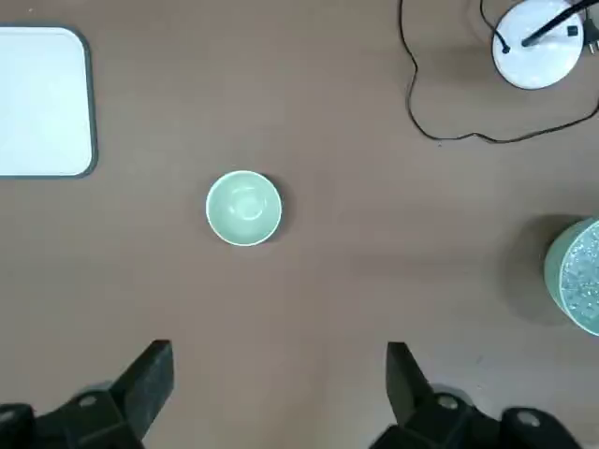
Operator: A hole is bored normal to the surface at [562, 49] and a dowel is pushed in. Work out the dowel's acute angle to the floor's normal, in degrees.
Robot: 3°
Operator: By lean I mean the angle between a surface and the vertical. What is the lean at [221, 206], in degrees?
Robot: 50°
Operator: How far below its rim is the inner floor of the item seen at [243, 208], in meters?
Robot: 0.032 m
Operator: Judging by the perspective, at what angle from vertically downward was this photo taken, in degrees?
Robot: 7°
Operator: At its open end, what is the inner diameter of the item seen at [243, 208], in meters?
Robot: 0.113 m
